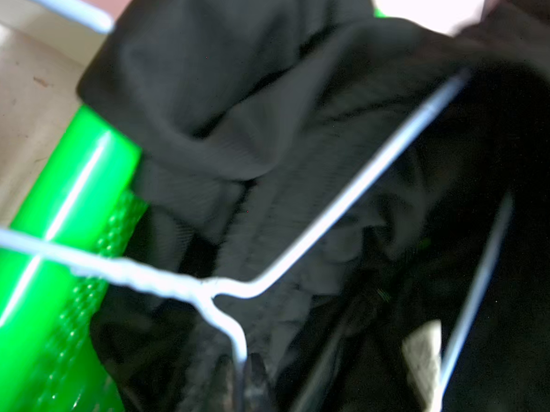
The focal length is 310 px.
the surface at (25, 107) compared to the surface at (140, 132), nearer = the surface at (140, 132)
the surface at (229, 60) compared to the surface at (366, 304), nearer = the surface at (229, 60)
the surface at (239, 69) compared to the surface at (523, 334), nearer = the surface at (239, 69)
the surface at (213, 26) camera range = 8.0 centimetres
